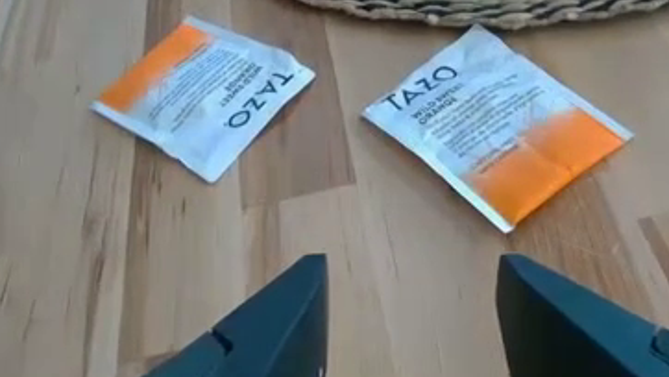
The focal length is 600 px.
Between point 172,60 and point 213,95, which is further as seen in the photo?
point 172,60

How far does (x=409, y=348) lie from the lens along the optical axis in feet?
0.595

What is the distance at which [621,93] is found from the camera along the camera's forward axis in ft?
0.724

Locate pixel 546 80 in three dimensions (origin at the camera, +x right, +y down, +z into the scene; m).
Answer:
(0.082, -0.042, 0.228)

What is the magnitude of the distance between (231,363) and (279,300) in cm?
1.9

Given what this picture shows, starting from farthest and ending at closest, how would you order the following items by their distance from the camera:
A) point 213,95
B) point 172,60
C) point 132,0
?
point 132,0
point 172,60
point 213,95

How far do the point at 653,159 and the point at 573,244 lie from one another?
0.045 meters

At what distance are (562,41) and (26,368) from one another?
0.762 feet

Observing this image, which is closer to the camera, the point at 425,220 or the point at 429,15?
the point at 425,220

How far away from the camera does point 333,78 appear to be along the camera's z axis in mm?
253

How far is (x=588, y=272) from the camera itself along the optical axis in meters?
0.184

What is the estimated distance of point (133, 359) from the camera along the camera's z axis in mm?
197

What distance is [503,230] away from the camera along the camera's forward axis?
193 millimetres

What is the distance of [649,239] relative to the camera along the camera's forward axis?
0.186m

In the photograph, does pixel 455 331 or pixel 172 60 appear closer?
pixel 455 331

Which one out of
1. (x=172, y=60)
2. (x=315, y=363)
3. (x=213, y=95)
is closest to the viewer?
(x=315, y=363)

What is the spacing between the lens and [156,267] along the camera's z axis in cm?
21.6

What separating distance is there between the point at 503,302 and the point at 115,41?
254 mm

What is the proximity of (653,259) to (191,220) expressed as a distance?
0.519ft

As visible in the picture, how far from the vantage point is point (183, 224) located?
22.4cm

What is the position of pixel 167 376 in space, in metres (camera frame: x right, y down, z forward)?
(-0.018, 0.020, 0.064)

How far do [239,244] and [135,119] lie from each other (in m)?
0.081

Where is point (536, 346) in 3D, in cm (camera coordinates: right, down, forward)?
(3.0, 2.3, 8.7)
